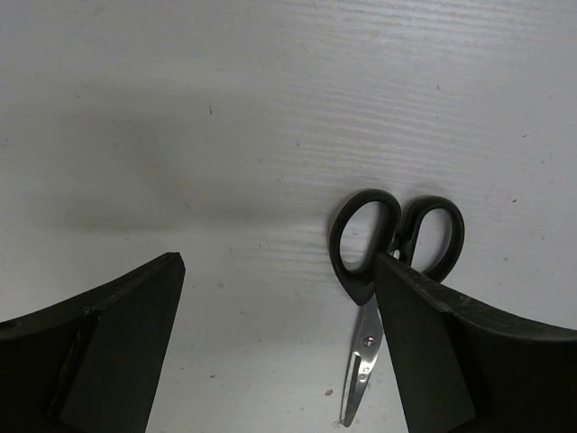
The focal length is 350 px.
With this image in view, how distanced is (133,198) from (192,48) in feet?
0.230

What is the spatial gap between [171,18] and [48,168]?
0.084 m

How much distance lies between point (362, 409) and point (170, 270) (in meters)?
0.159

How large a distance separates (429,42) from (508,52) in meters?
0.034

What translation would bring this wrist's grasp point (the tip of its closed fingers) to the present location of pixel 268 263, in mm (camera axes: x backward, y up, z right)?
(-27, -5, -6)

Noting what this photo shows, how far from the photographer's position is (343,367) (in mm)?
205

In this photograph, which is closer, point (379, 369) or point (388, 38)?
point (388, 38)

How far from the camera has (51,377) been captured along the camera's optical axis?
2.72 inches

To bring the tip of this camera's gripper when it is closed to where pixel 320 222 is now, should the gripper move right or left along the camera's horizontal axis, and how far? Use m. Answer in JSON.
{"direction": "right", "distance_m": 0.020}

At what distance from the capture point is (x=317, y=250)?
17.5cm

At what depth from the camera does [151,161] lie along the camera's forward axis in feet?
0.506

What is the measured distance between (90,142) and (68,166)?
15 mm

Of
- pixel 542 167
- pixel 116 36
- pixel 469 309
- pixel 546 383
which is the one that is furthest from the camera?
pixel 542 167

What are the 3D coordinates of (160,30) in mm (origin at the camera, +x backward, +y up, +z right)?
(-135, 74, -51)

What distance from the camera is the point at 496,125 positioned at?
0.156 metres

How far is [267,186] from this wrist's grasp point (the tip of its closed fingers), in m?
0.035

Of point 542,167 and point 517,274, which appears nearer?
point 542,167

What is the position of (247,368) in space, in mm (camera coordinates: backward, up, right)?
(-202, -84, -25)

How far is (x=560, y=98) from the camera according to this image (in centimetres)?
15.3

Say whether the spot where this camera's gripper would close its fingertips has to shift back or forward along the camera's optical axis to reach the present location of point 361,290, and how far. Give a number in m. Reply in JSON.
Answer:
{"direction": "forward", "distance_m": 0.029}

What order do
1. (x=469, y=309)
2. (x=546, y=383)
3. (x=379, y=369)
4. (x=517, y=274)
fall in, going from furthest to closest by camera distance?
(x=379, y=369) > (x=517, y=274) > (x=469, y=309) > (x=546, y=383)

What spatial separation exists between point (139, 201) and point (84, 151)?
0.031 metres

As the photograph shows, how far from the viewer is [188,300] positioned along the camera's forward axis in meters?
0.182

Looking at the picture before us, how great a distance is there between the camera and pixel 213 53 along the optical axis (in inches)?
5.49

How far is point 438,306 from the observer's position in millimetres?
87

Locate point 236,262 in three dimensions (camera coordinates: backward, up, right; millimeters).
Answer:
(-175, -20, -27)
